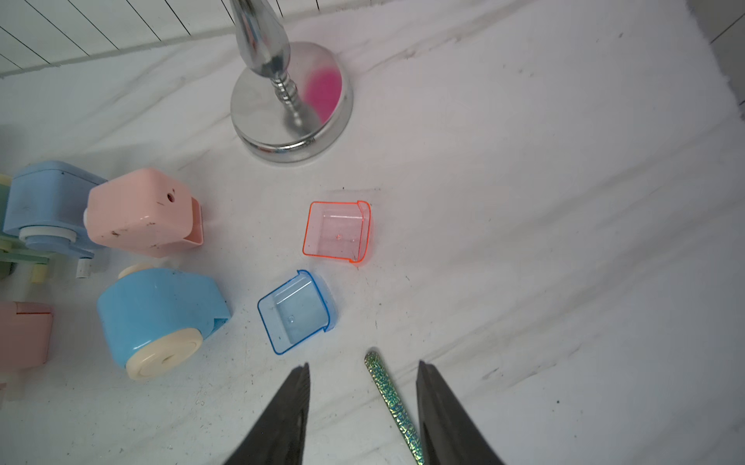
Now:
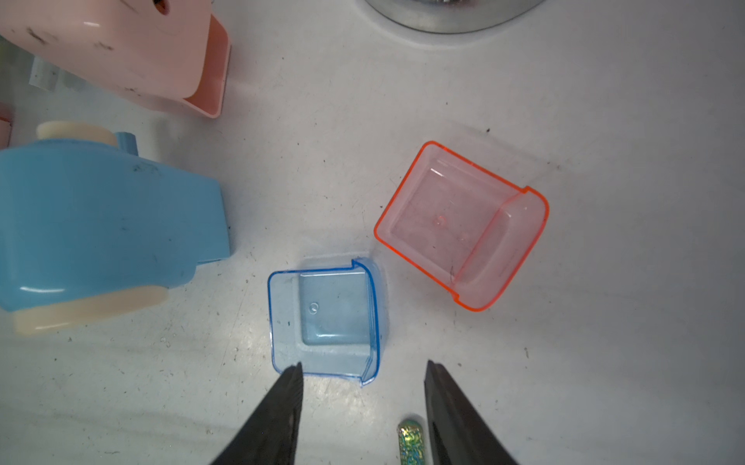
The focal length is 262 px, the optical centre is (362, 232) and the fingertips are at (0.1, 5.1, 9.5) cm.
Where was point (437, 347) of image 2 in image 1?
[365, 301]
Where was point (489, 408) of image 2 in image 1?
[405, 317]
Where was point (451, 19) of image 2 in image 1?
[308, 151]
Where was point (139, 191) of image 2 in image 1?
[178, 283]
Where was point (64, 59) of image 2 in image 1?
[125, 241]
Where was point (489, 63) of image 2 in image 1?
[332, 161]
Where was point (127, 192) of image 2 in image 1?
[173, 283]
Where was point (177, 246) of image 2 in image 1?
[202, 307]
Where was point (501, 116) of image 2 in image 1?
[346, 180]
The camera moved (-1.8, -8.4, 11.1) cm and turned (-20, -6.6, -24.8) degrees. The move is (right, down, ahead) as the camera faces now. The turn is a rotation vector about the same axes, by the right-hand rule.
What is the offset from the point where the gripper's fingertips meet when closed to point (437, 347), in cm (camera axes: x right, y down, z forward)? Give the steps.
In image 1: (365, 301)
Lens distortion: small
Without the rotation = (365, 301) rotated by (20, 6.6, 24.8) degrees = (385, 212)
Disparity in y = 212 - 347 = -135 px
Pixels from centre = 212 - 232 = -20 px
Depth = (focal length · move down - pixels from centre · move ahead) / disparity = (262 · (-8.4) - (-20) · 11.1) / (-135) = (-2200.8 - (-222)) / (-135) = -1978.8 / (-135) = 14.7 cm
Right of the camera ≈ 4.3 cm
Down from the camera ≈ 6.0 cm
Offset = (right, down, depth) - fingertips = (4.3, 6.0, 14.7) - (0.1, 5.1, 9.5) = (4.2, 0.9, 5.2) cm
Between the fingers? no
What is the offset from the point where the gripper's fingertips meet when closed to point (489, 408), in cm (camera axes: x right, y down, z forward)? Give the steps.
In image 1: (405, 317)
Lens distortion: small
Without the rotation = (405, 317) rotated by (20, 6.6, 24.8) degrees = (413, 242)
Disparity in y = 242 - 408 = -166 px
Pixels from centre = 242 - 232 = 10 px
Depth = (focal length · move down - pixels from centre · move ahead) / disparity = (262 · (-8.4) - 10 · 11.1) / (-166) = (-2200.8 - 111) / (-166) = -2311.8 / (-166) = 13.9 cm
Right of the camera ≈ 6.8 cm
Down from the camera ≈ 8.7 cm
Offset = (right, down, depth) - fingertips = (6.8, 8.7, 13.9) - (0.1, 5.1, 9.5) = (6.7, 3.6, 4.4) cm
Between the fingers? no
